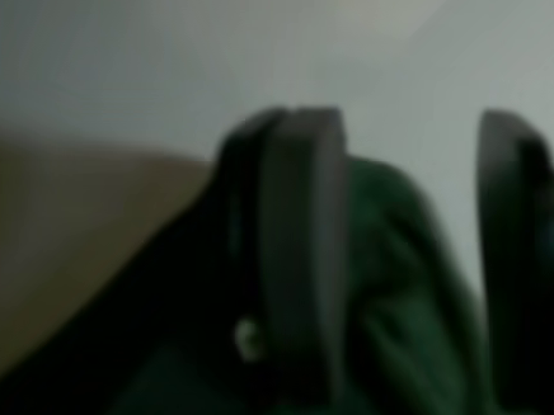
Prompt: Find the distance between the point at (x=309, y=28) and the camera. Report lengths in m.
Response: 0.244 m.

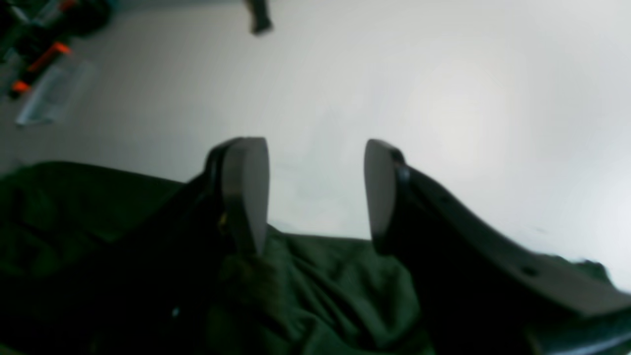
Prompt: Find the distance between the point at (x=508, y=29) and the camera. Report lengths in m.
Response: 0.275 m.

